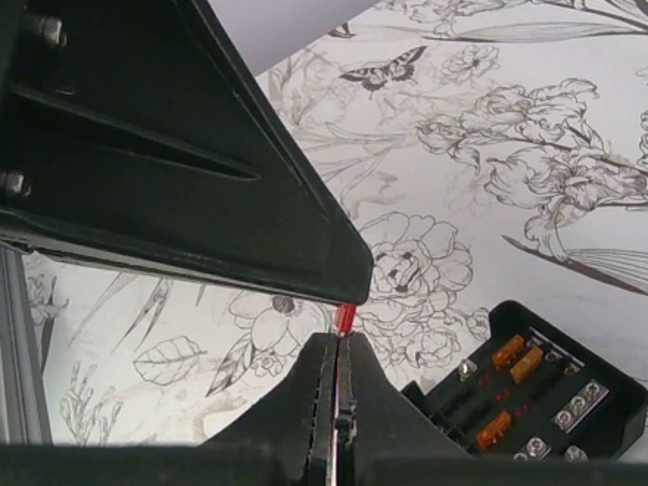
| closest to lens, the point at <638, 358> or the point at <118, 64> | The point at <118, 64>. |
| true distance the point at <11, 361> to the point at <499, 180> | 16.3 inches. |
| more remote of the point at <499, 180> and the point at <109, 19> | The point at <499, 180>. |
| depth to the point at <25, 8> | 4.0 inches. |
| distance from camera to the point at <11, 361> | 18.7 inches. |
